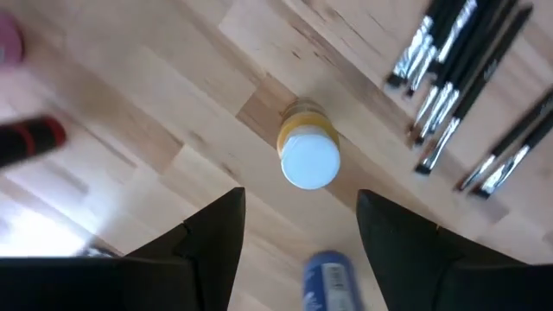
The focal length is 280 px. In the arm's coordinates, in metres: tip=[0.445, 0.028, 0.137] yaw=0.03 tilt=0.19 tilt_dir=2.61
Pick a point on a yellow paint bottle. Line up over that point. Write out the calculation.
Yellow paint bottle: at (308, 143)
Spot straight below the gripper: (308, 185)
Error right in the picture: about 0.000 m
Error up in the picture: about 0.021 m
Picture right, in the arm's axes = (cos(yaw), sin(yaw)) = (cos(0.03), sin(0.03)) = (1.000, 0.030)
Picture up, in the arm's axes = (-sin(yaw), cos(yaw)) = (-0.030, 1.000)
Move = error right * picture right + error up * picture up = 0.000 * (1.000, 0.030) + 0.021 * (-0.030, 1.000) = (-0.001, 0.021) m
Target = tip + move = (0.445, 0.028) + (-0.001, 0.021) = (0.444, 0.049) m
Length of the move = sqrt((-0.001)^2 + 0.021^2) = 0.021 m
Lined up before moving (within 0.02 m)? 0.021 >= 0.02, so no
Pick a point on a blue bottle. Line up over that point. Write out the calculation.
Blue bottle: at (331, 290)
Spot straight below the gripper: (308, 185)
Error right in the picture: about 0.017 m
Error up in the picture: about -0.105 m
Picture right, in the arm's axes = (cos(yaw), sin(yaw)) = (cos(0.03), sin(0.03)) = (1.000, 0.030)
Picture up, in the arm's axes = (-sin(yaw), cos(yaw)) = (-0.030, 1.000)
Move = error right * picture right + error up * picture up = 0.017 * (1.000, 0.030) + (-0.105) * (-0.030, 1.000) = (0.020, -0.104) m
Target = tip + move = (0.445, 0.028) + (0.020, -0.104) = (0.465, -0.076) m
Length of the move = sqrt(0.020^2 + (-0.104)^2) = 0.106 m
Lined up before moving (within 0.02 m)? 0.106 >= 0.02, so no
